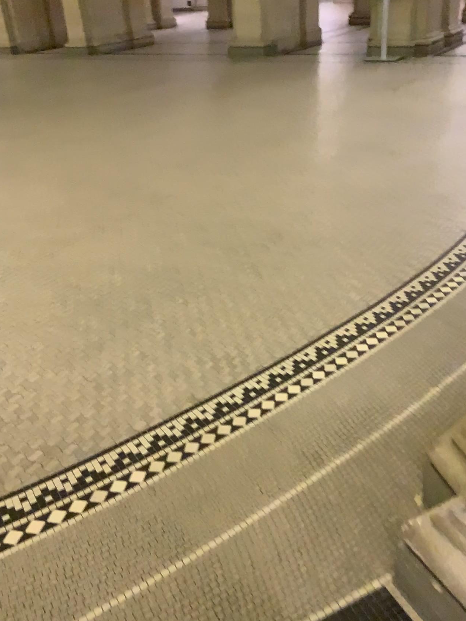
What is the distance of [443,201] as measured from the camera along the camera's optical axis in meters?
3.59

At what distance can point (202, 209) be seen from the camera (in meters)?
3.78

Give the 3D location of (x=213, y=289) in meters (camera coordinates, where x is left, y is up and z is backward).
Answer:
(0.09, 0.10, -2.80)

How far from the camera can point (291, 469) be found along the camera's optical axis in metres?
1.77

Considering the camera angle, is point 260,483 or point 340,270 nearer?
point 260,483

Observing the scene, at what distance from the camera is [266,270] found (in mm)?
2944

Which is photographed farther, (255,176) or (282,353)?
(255,176)

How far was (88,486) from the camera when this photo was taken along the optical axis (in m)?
1.76

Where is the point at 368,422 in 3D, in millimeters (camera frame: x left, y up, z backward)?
(-442, -366, -1924)

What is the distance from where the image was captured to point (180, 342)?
2413mm

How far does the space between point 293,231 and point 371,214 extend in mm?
508

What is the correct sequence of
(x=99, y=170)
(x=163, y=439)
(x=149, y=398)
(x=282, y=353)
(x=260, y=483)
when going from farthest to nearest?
1. (x=99, y=170)
2. (x=282, y=353)
3. (x=149, y=398)
4. (x=163, y=439)
5. (x=260, y=483)

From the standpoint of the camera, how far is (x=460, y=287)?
2655 millimetres

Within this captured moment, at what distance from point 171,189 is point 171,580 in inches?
122

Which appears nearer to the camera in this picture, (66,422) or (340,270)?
(66,422)

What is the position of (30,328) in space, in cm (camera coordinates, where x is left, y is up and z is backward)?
(90, -8, -261)

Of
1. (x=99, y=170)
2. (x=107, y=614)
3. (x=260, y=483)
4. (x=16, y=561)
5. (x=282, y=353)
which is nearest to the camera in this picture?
(x=107, y=614)

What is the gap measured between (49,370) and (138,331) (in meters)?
0.40

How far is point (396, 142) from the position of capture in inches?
188

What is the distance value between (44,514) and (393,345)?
4.54 ft

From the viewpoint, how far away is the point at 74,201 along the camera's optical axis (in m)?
4.09

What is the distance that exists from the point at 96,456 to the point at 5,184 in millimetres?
3327

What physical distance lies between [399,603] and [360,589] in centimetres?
9
